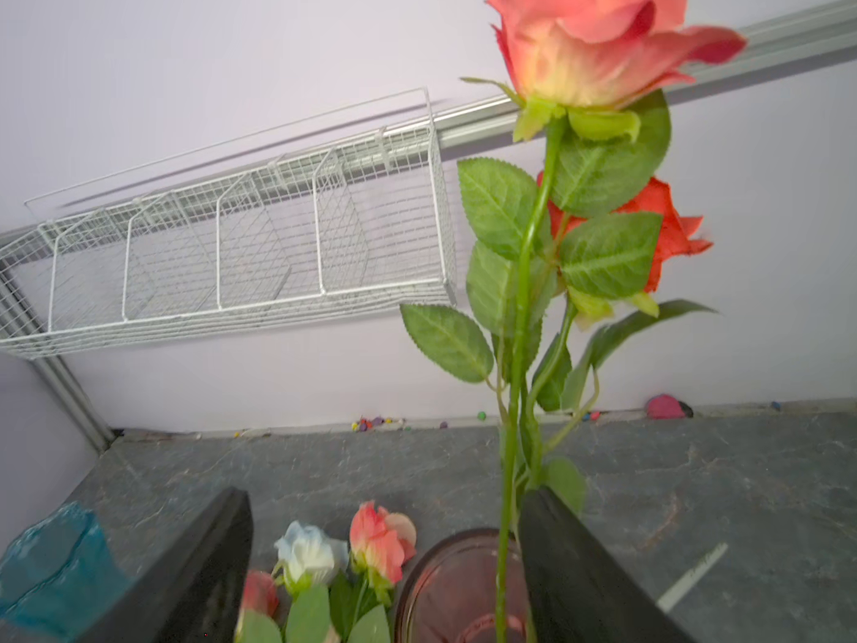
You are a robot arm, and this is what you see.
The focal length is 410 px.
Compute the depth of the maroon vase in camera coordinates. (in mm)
The depth is 235mm.
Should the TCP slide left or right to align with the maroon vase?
Right, I think.
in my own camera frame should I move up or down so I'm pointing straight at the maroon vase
Camera frame says down.
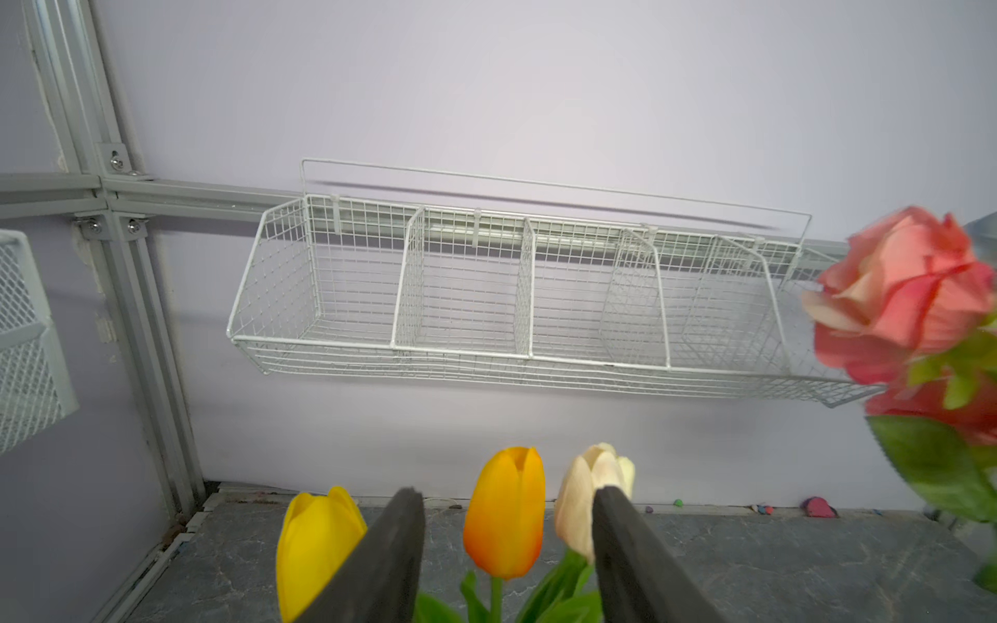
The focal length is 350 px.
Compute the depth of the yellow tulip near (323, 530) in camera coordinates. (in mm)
The depth is 132mm.
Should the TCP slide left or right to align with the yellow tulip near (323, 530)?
Left, I think.
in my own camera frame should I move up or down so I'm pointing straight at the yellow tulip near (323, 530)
Camera frame says down.
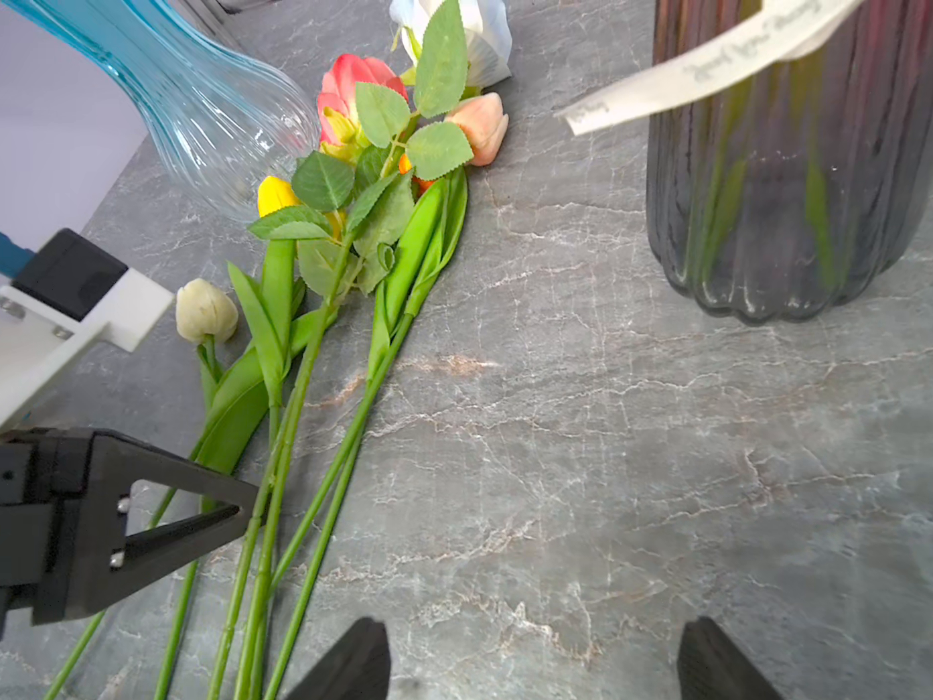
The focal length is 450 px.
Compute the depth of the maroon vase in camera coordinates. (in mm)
The depth is 139mm.
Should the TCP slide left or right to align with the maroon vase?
Right, I think.
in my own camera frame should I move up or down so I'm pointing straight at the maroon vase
Camera frame says up.
